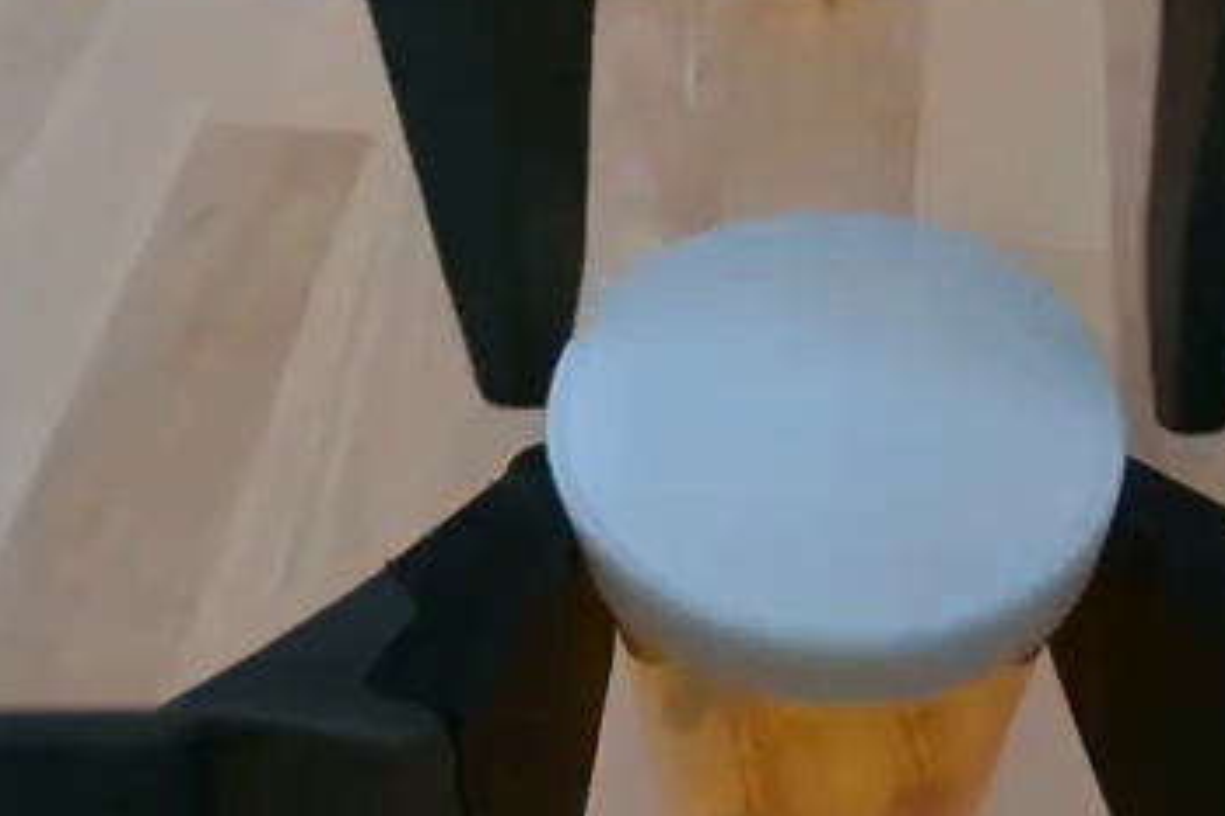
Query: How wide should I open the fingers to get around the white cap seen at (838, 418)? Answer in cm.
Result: It's about 4.3 cm across.
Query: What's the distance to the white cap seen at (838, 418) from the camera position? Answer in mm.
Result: The depth is 86 mm.
